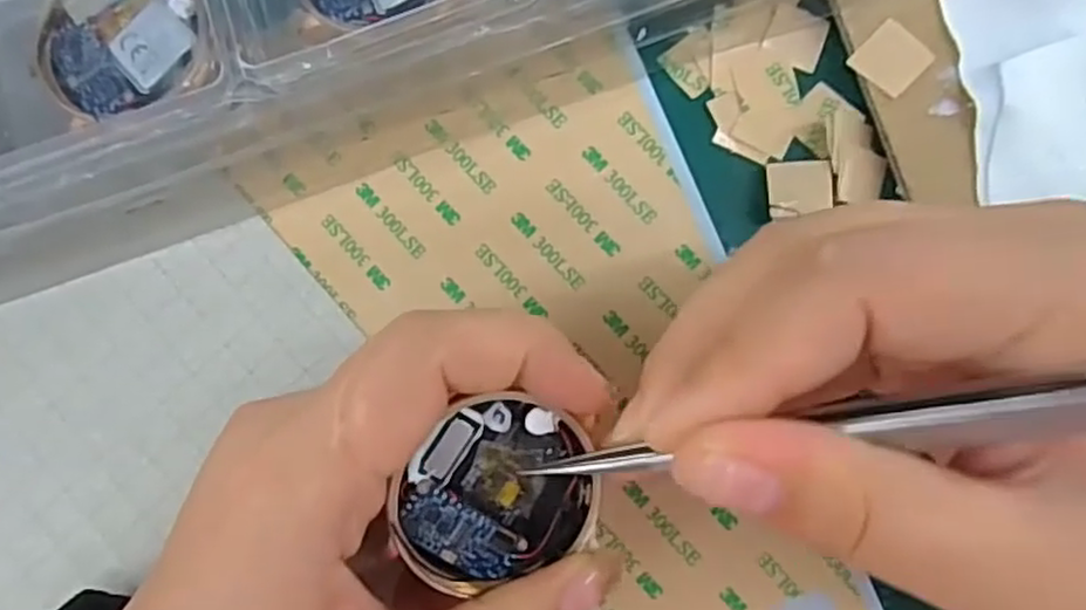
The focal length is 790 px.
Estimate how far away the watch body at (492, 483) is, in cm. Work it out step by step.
Endpoints: (388, 493), (599, 492)
True span ≈ 4.3 cm
Span in the image = √((599 − 388)² + (493 − 492)²) = 211 px
Depth = focal length × true span / span in the image = 790 × 4.3 / 211 = 16.1 cm
